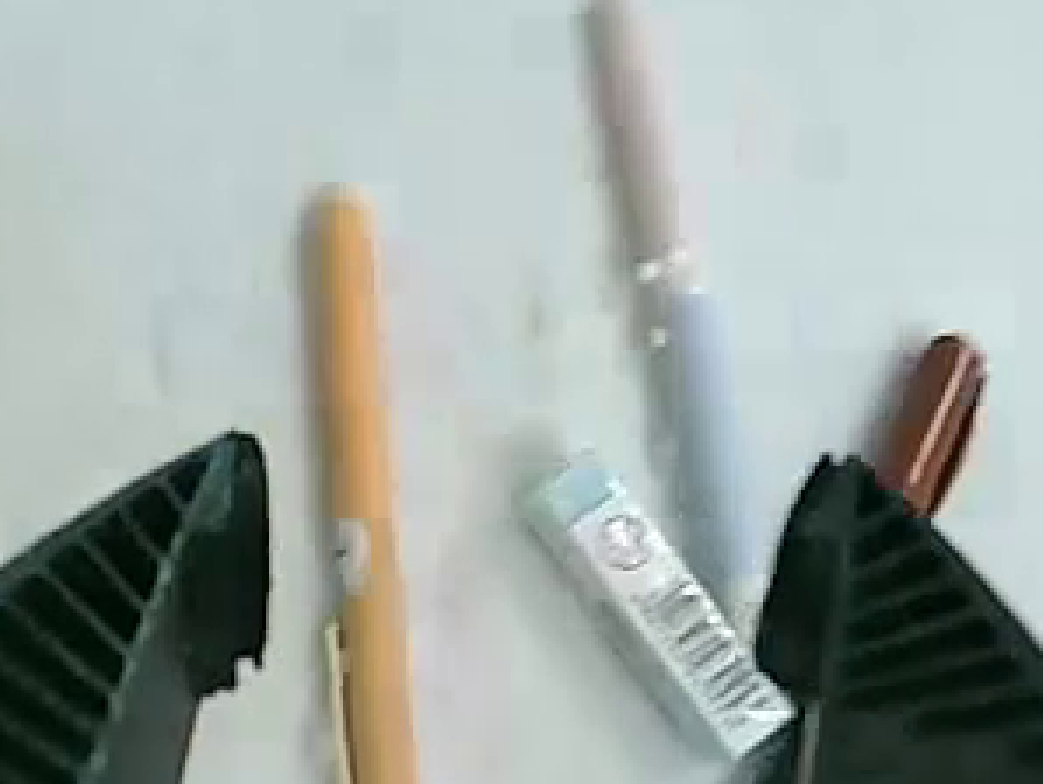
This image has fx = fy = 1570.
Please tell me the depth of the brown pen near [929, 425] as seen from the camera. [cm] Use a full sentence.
The depth of the brown pen near [929, 425] is 32.9 cm.

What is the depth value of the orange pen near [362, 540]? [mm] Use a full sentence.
In camera coordinates, the orange pen near [362, 540] has a depth of 301 mm.

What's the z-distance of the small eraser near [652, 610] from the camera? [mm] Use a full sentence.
From where the picture was taken, the small eraser near [652, 610] is about 298 mm away.

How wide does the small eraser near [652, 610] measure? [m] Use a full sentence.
From the image, the width of the small eraser near [652, 610] is estimated at 0.020 m.

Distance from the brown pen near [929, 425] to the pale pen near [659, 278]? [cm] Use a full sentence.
From the pale pen near [659, 278] to the brown pen near [929, 425] it is 6.3 cm.

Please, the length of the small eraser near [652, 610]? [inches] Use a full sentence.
The actual length of the small eraser near [652, 610] is close to 2.7 in.

